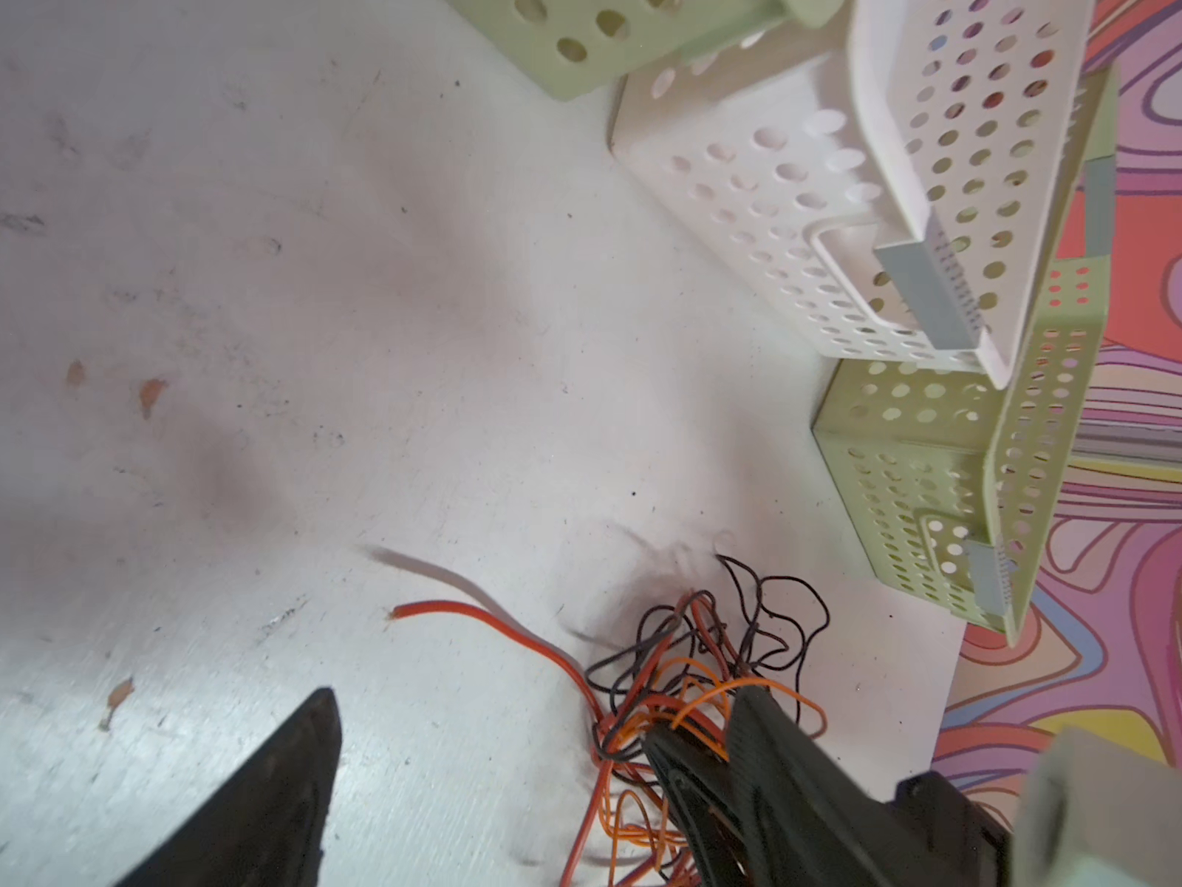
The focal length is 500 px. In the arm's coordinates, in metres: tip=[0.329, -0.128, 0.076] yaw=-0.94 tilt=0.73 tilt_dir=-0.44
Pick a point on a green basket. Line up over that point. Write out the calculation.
Green basket: at (946, 454)
Spot straight below the gripper: (391, 595)
Offset right in the image ≈ 0.245 m
Offset up in the image ≈ 0.022 m
Image right, in the arm's axes = (cos(yaw), sin(yaw)) = (cos(-0.94), sin(-0.94)) = (0.590, -0.808)
Image up, in the arm's axes = (-sin(yaw), cos(yaw)) = (0.808, 0.590)
Move = offset right × image right + offset up × image up = 0.245 × (0.590, -0.808) + 0.022 × (0.808, 0.590) = (0.162, -0.185) m
Target = tip + move = (0.329, -0.128) + (0.162, -0.185) = (0.491, -0.313) m
Length of the move = √(0.162² + (-0.185)²) = 0.246 m
Lined up already (within 0.02 m)? 0.246 ≥ 0.02, so no
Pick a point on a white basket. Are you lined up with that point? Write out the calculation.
White basket: at (804, 143)
Spot straight below the gripper: (391, 595)
Offset right in the image ≈ 0.087 m
Offset up in the image ≈ 0.115 m
Image right, in the arm's axes = (cos(yaw), sin(yaw)) = (cos(-0.94), sin(-0.94)) = (0.590, -0.808)
Image up, in the arm's axes = (-sin(yaw), cos(yaw)) = (0.808, 0.590)
Move = offset right × image right + offset up × image up = 0.087 × (0.590, -0.808) + 0.115 × (0.808, 0.590) = (0.144, -0.002) m
Target = tip + move = (0.329, -0.128) + (0.144, -0.002) = (0.473, -0.130) m
Length of the move = √(0.144² + (-0.002)²) = 0.144 m
Lined up (within 0.02 m)? 0.144 ≥ 0.02, so no
